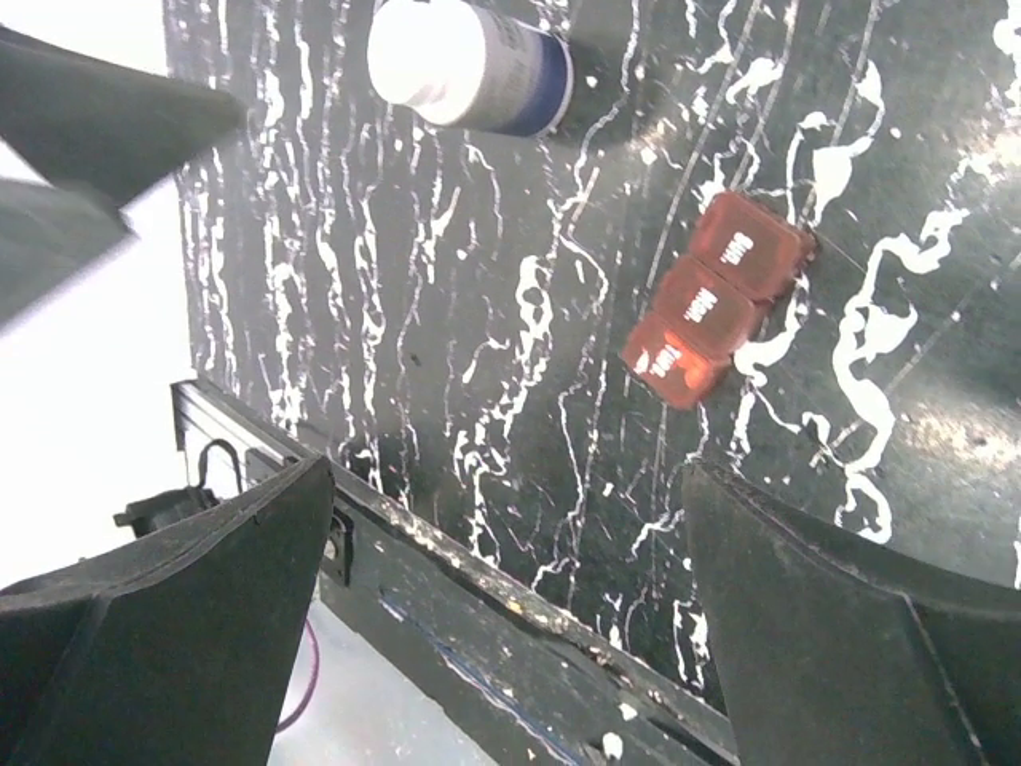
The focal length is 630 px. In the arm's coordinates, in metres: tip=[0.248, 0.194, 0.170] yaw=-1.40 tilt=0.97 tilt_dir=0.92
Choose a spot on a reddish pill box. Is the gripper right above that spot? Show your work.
Reddish pill box: pixel (745, 243)
Going straight down, the gripper lands at: (776, 380)
Offset right in the image ~ -0.007 m
Offset up in the image ~ 0.056 m
Image right, in the arm's axes = (cos(yaw), sin(yaw)) = (cos(-1.40), sin(-1.40)) = (0.170, -0.985)
Image up, in the arm's axes = (-sin(yaw), cos(yaw)) = (0.985, 0.170)
Move = offset right * image right + offset up * image up = -0.007 * (0.170, -0.985) + 0.056 * (0.985, 0.170) = (0.054, 0.016) m
Target = tip + move = (0.248, 0.194) + (0.054, 0.016) = (0.302, 0.210) m
Length of the move = sqrt(0.054**2 + 0.016**2) = 0.056 m
Lined up (within 0.02 m)? 0.056 >= 0.02, so no
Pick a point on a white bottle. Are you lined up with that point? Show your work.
White bottle: pixel (469, 67)
Going straight down, the gripper lands at: (776, 380)
Offset right in the image ~ -0.109 m
Offset up in the image ~ 0.127 m
Image right, in the arm's axes = (cos(yaw), sin(yaw)) = (cos(-1.40), sin(-1.40)) = (0.170, -0.985)
Image up, in the arm's axes = (-sin(yaw), cos(yaw)) = (0.985, 0.170)
Move = offset right * image right + offset up * image up = -0.109 * (0.170, -0.985) + 0.127 * (0.985, 0.170) = (0.107, 0.129) m
Target = tip + move = (0.248, 0.194) + (0.107, 0.129) = (0.355, 0.323) m
Length of the move = sqrt(0.107**2 + 0.129**2) = 0.168 m
Lined up (within 0.02 m)? 0.168 >= 0.02, so no
